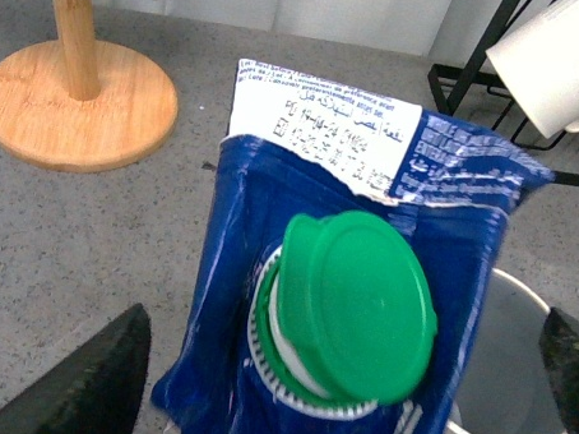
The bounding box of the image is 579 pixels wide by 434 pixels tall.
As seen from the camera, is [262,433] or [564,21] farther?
[564,21]

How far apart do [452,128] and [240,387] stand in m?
0.06

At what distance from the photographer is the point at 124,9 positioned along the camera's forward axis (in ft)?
1.50

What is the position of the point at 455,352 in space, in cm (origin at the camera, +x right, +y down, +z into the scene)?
(2.5, 2.0, 7.6)

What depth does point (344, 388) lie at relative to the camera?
0.07 m

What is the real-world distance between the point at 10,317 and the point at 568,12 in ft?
1.27

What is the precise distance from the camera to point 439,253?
8.5 cm

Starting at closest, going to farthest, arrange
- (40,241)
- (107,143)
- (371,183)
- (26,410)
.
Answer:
(26,410)
(371,183)
(40,241)
(107,143)

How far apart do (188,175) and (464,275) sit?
28.7 cm

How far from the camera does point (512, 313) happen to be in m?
0.22

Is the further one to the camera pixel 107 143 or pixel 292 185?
pixel 107 143

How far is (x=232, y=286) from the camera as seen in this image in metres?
0.08

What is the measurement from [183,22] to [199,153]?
16.8 centimetres

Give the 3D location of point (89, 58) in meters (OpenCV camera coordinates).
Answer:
(-0.130, -0.104, 0.336)

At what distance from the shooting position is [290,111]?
9.4 centimetres

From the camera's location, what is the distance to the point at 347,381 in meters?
0.07

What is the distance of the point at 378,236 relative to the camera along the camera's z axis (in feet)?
0.25

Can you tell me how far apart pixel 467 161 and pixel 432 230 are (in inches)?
0.61

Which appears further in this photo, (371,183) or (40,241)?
(40,241)

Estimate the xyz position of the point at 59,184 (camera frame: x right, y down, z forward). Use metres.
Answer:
(-0.144, -0.020, 0.320)

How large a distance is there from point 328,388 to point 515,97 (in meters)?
0.34

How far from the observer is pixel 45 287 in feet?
0.90

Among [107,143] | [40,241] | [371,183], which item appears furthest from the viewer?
[107,143]
